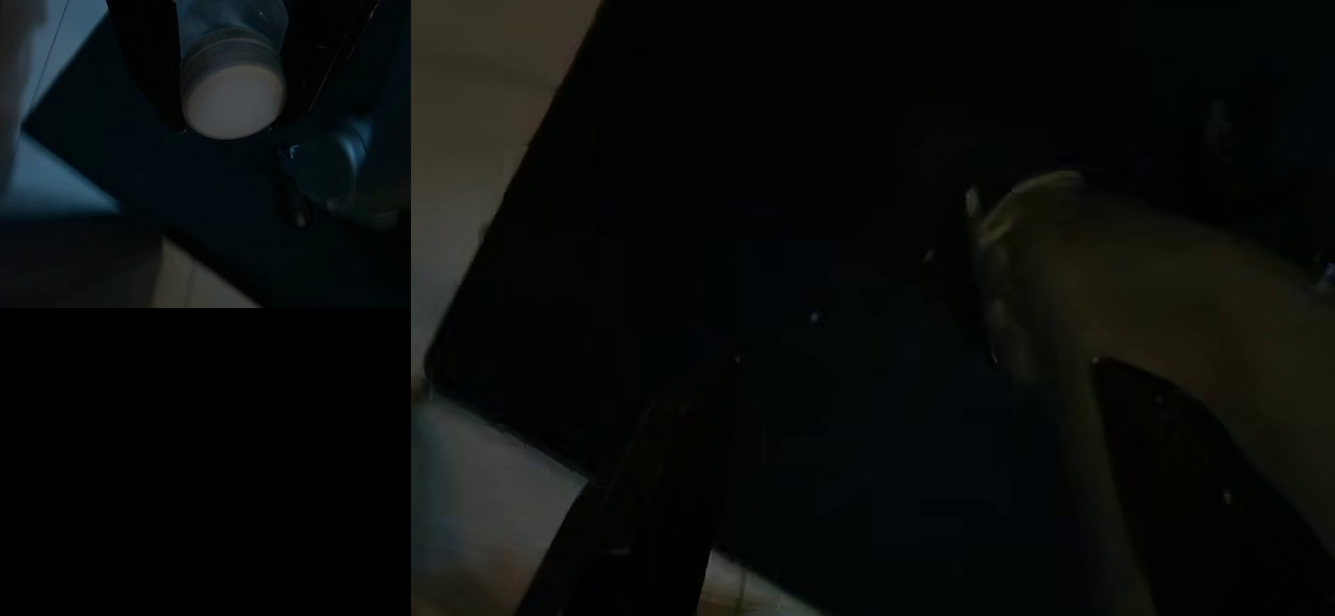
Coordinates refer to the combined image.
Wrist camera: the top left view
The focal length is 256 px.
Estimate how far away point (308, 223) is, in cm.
52.9
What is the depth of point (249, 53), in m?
0.067
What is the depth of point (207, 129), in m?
0.086
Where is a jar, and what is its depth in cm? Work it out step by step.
Pixel: (232, 89)
Edges: (181, 69), (281, 69)
Apparent size = 281 - 181 = 100 px
Actual size ≈ 2.9 cm
Depth = focal length * actual size / apparent size = 256 * 2.9 / 100 = 7.4 cm
